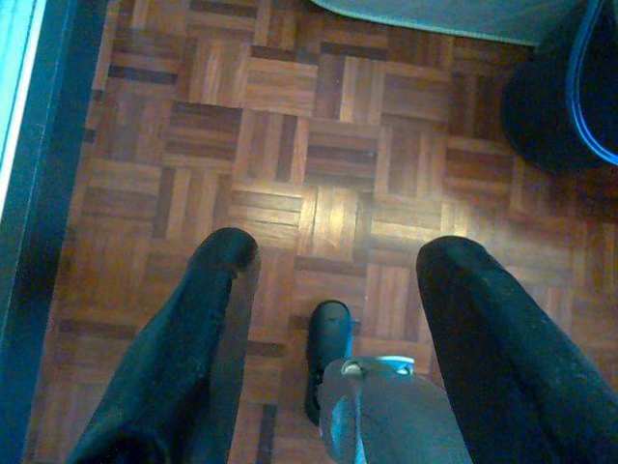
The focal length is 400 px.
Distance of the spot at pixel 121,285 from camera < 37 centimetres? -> No
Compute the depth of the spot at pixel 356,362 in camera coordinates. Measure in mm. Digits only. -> 388
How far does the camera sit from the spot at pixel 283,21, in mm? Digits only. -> 706
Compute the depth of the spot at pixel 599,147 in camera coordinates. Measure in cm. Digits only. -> 50
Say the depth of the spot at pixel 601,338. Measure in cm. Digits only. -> 67
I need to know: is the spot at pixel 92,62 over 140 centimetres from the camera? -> No
